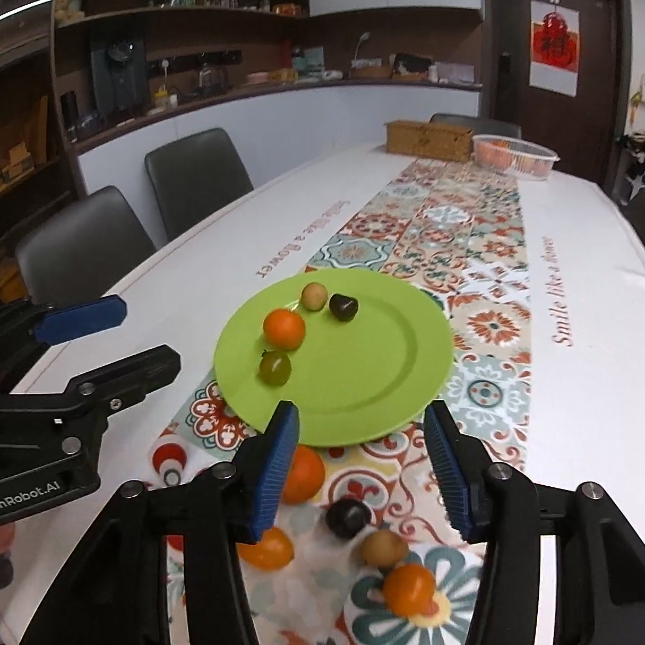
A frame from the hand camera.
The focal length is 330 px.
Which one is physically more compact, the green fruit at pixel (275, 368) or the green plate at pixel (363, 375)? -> The green fruit
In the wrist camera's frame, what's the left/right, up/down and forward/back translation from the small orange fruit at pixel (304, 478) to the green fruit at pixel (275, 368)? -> 1.4 in left; 2.4 in up; 2.8 in forward
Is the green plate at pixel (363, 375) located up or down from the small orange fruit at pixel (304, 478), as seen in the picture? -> Up
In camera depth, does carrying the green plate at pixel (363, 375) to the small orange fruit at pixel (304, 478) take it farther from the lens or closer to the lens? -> Closer
